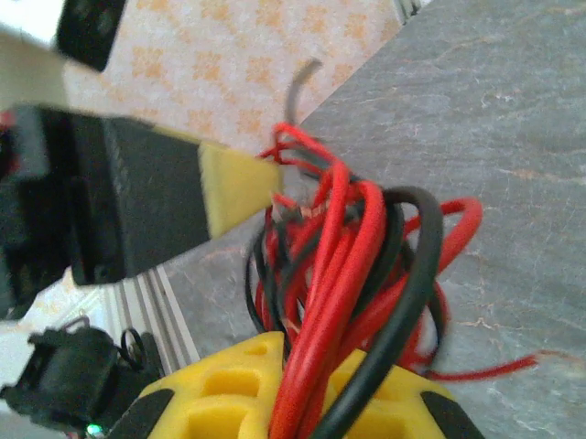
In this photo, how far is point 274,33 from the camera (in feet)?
2.066

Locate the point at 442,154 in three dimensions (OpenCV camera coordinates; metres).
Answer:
(0.175, -0.075, 0.427)

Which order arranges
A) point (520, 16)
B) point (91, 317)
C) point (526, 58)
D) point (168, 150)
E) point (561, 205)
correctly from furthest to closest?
point (91, 317), point (520, 16), point (526, 58), point (561, 205), point (168, 150)

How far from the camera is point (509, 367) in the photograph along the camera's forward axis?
26.7 cm

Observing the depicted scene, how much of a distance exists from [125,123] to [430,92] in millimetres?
480

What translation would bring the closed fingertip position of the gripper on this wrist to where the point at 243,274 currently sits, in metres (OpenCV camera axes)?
(-0.072, 0.043, 0.386)

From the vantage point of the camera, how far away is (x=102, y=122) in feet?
0.412

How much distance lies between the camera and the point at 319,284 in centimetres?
6.4

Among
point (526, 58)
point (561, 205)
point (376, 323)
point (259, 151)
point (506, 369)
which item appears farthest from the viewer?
point (259, 151)

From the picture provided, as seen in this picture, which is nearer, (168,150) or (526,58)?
(168,150)

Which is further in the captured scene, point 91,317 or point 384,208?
point 91,317

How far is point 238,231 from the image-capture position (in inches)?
21.33

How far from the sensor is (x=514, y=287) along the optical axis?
29.8cm

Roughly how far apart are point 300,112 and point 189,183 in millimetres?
627

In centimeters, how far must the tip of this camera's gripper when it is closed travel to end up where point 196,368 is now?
3.0

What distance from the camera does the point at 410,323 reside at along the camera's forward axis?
1.99 inches

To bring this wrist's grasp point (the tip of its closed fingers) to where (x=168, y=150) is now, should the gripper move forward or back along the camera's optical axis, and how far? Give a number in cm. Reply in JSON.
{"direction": "forward", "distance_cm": 3.2}

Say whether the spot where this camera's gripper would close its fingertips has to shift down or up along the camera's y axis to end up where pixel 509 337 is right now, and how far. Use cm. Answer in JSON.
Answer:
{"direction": "down", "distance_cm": 6.0}

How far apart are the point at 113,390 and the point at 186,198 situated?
33.0 cm

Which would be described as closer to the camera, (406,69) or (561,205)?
(561,205)

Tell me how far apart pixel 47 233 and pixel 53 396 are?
27.9 centimetres

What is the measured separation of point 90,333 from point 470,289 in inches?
14.64

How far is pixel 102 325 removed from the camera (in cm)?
57.6

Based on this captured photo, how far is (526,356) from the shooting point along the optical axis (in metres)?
0.266

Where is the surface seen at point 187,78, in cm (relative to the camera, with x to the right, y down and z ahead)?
(-18.2, -23.0, 59.1)

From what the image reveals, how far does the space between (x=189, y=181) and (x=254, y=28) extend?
0.574m

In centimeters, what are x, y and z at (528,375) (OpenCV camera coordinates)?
(16.9, 11.6, 25.8)
